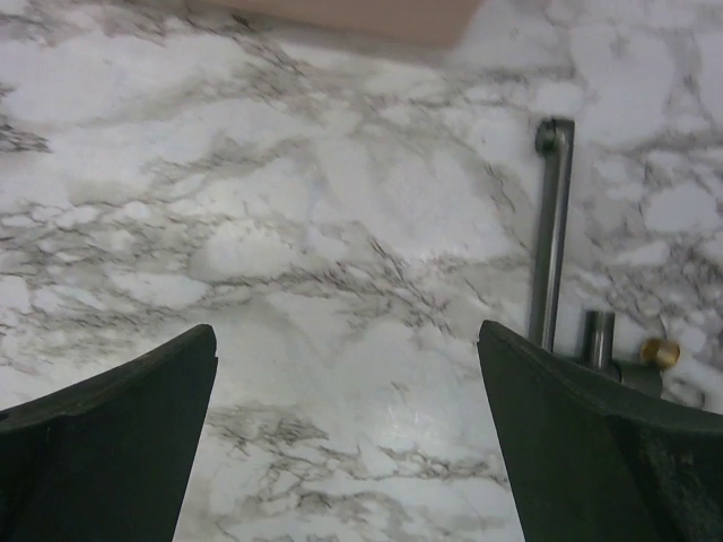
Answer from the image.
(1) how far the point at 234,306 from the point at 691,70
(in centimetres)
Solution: roughly 39 centimetres
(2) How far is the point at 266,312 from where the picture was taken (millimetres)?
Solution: roughly 338 millimetres
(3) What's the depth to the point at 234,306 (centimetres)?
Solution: roughly 34 centimetres
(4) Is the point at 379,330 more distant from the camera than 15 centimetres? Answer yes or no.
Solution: yes
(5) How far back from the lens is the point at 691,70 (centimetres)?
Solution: roughly 33 centimetres
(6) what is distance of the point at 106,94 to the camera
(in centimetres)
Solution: roughly 34 centimetres
